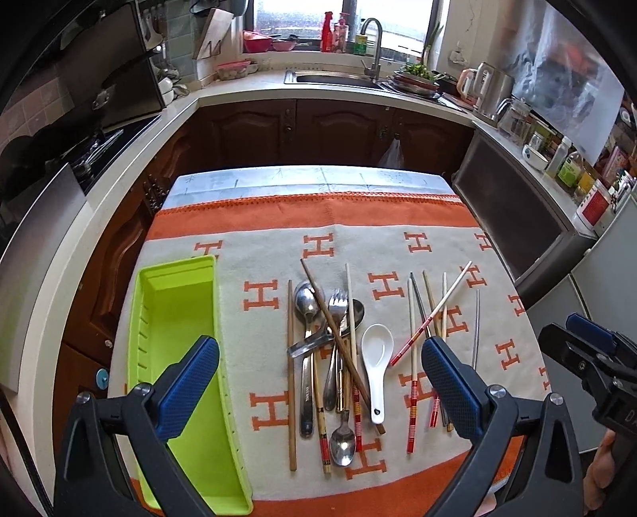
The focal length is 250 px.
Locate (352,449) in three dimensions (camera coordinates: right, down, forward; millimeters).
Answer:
(37, 184, 199)

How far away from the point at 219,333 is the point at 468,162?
108.5cm

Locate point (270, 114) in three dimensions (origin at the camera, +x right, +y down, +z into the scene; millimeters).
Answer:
(-157, -535, 709)

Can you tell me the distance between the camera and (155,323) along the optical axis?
270mm

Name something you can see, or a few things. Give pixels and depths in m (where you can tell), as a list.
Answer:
- sink (339,78): 0.886 m
- fork (339,302): 0.305 m
- lime green tray (175,302): 0.290 m
- white ceramic spoon (376,358): 0.267 m
- stove (100,147)

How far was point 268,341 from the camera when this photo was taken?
278 mm

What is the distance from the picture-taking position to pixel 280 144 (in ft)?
2.653

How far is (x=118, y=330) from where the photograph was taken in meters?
0.258

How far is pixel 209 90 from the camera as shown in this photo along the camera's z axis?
677 mm

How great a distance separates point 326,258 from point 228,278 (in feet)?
0.471

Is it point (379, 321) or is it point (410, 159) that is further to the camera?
point (410, 159)

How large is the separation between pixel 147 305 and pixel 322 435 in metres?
0.269

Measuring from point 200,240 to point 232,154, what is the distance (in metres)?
0.615

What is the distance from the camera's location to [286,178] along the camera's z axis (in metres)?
0.477

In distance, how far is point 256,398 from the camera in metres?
0.236

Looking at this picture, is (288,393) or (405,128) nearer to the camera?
(288,393)

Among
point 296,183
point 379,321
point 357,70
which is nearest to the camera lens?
point 379,321

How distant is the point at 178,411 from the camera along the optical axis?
70 mm
